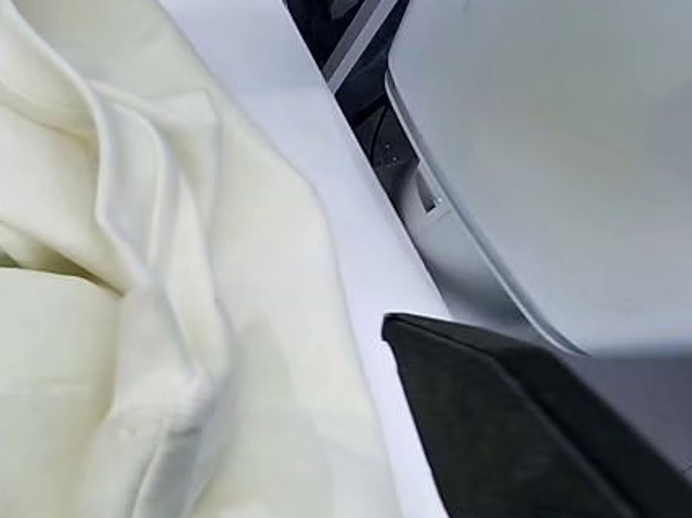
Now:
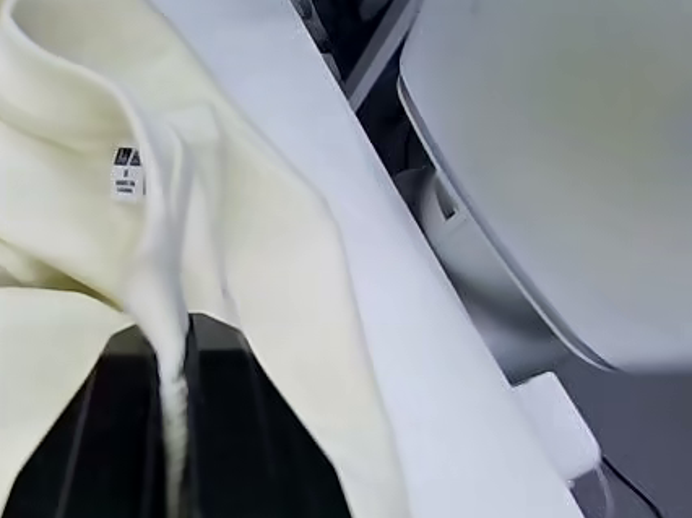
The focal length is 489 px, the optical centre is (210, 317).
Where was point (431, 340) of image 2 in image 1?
hidden
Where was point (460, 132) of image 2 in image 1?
[447, 128]
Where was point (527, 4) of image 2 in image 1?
[518, 6]
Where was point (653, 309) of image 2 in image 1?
[626, 299]
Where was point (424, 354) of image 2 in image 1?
hidden
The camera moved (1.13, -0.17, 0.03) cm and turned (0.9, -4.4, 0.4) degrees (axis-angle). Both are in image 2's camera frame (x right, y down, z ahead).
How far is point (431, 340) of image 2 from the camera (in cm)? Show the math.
In image 1: hidden, so can't triangulate
Depth by eye ≈ 18.8 cm
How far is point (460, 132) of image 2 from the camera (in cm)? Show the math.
In image 1: (447, 128)
Lens distortion: small
Corrected for the turn = (447, 128) rotated by (-0.9, 4.4, -0.4) degrees = (492, 127)
Disparity in x = 492 - 460 = 32 px
Pixels from centre = 492 - 210 = 282 px
Depth = (focal length × move right - pixels from centre × move ahead) / disparity = (489 × 1.13 - 282 × 0.03) / 32 = (552.57 - 8.46) / 32 = 544.11 / 32 = 17.0 cm
